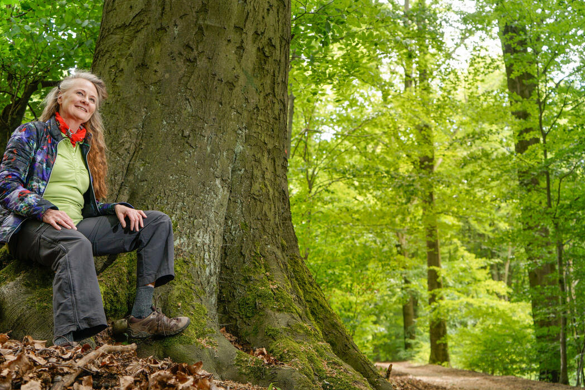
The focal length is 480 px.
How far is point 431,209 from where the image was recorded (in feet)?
42.8

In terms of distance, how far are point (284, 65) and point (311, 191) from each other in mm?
7403

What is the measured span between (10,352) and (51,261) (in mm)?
558

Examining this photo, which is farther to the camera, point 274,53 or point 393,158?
point 393,158

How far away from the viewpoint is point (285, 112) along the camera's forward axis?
14.1ft

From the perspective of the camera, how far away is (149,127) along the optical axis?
3.52m

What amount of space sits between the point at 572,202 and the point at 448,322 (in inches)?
617

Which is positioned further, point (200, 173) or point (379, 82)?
point (379, 82)

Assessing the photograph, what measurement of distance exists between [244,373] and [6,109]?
194 inches

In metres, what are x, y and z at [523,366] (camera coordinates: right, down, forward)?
(6.36, 4.73, 13.47)

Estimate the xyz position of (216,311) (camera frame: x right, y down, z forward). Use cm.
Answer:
(-54, 83, 344)

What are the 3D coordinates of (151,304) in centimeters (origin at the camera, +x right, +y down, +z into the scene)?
(-84, 65, 287)

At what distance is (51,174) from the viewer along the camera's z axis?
2.90m

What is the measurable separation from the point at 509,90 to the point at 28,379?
509 inches

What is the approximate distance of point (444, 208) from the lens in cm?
1309

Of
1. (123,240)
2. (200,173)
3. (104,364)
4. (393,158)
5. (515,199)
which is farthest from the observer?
(393,158)

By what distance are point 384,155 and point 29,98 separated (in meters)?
8.66

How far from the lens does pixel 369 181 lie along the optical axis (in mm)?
11405

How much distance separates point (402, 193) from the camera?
1169 cm

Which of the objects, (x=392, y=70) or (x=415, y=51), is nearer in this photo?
(x=415, y=51)

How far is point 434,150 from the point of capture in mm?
13414

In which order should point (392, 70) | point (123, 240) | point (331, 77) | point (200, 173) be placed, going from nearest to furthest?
point (123, 240), point (200, 173), point (331, 77), point (392, 70)

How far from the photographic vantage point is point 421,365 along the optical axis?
15.4 metres
